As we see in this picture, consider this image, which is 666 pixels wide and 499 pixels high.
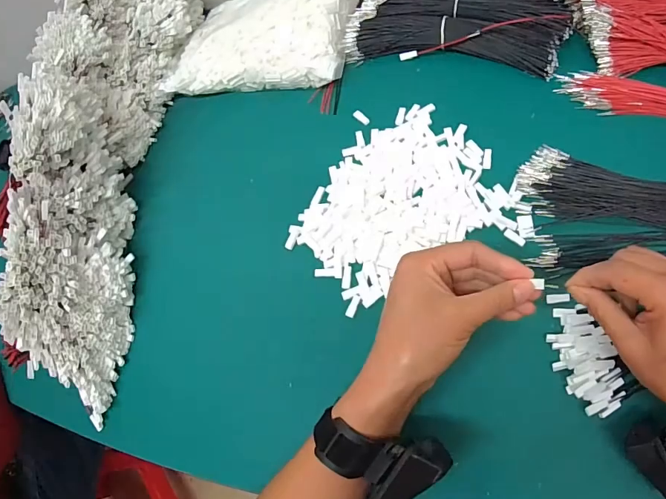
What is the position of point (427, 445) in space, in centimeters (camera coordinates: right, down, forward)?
(5.9, 13.1, 28.1)

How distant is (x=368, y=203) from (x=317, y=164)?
0.074 meters

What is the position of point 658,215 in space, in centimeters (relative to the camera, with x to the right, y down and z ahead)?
(28.0, -3.7, 32.5)

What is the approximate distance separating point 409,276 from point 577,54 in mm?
321

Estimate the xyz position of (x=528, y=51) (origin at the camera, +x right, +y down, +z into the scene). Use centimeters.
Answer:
(18.5, -20.7, 40.3)

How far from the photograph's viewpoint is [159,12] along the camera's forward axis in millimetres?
497

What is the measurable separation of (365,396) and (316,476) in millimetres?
73

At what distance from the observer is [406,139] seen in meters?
0.426

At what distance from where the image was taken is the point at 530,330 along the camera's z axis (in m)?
0.335

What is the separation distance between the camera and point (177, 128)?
1.776 feet

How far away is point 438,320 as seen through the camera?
0.277m

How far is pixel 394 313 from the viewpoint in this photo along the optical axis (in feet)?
0.951

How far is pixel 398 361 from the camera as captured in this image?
0.908 feet

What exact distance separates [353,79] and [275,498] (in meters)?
0.409

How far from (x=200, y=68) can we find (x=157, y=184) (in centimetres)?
14.5

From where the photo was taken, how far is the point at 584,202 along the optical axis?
34.7 centimetres

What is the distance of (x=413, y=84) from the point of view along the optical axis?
45.1 cm
